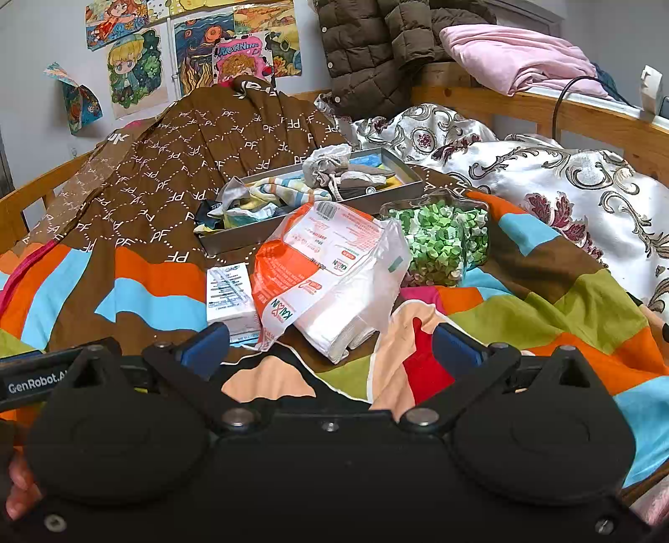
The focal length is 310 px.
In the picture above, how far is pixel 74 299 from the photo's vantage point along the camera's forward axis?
0.36 meters

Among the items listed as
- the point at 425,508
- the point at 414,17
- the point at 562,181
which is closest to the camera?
the point at 425,508

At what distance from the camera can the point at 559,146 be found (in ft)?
1.35

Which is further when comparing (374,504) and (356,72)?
(356,72)

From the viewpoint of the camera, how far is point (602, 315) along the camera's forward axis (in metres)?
0.30

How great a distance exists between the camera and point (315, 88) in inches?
49.86

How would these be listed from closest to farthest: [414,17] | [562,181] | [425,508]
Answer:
[425,508], [562,181], [414,17]

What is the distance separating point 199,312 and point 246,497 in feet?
1.37

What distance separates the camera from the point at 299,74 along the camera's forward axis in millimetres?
1215

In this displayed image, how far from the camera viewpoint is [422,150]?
73.0cm

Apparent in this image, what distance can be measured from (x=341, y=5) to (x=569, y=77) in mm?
737

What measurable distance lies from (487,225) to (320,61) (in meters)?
1.22

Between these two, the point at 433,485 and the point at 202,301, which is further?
the point at 202,301

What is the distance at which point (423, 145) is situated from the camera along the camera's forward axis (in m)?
0.73

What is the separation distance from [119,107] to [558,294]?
160.1 centimetres

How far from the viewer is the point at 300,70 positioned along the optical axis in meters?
1.21

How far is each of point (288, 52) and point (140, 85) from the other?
2.240 ft

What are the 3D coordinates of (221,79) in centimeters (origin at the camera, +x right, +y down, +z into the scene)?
(-50.8, -84.1, 111.0)

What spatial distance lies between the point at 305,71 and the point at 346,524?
152.8cm

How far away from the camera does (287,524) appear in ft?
0.11

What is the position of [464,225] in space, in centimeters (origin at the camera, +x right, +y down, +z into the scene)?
(19.4, -7.2, 45.2)

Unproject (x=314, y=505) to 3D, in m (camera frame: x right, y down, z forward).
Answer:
(-0.004, 0.036, 0.038)

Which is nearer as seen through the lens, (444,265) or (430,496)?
(430,496)
